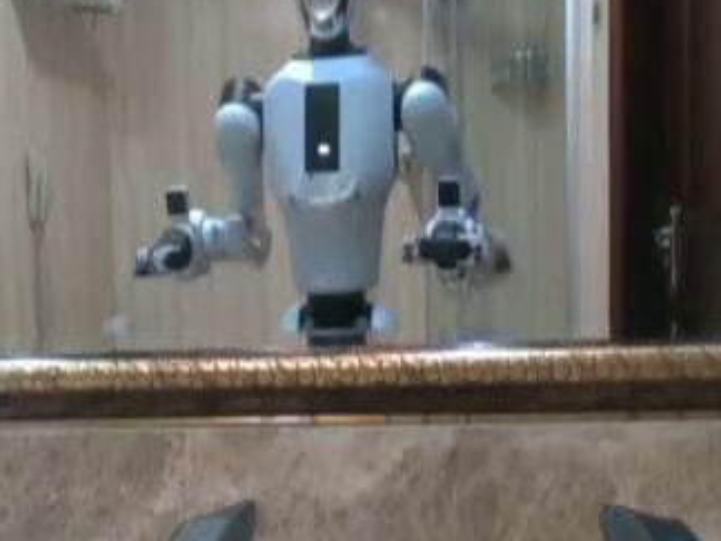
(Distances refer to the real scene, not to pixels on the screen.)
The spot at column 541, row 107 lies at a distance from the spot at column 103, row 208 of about 187.0cm.
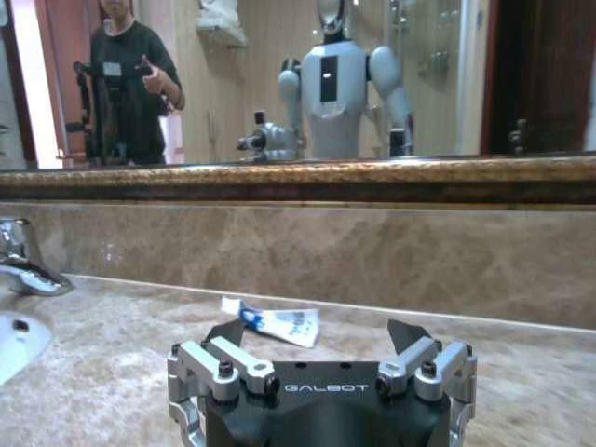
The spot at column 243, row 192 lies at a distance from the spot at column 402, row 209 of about 26.5cm.
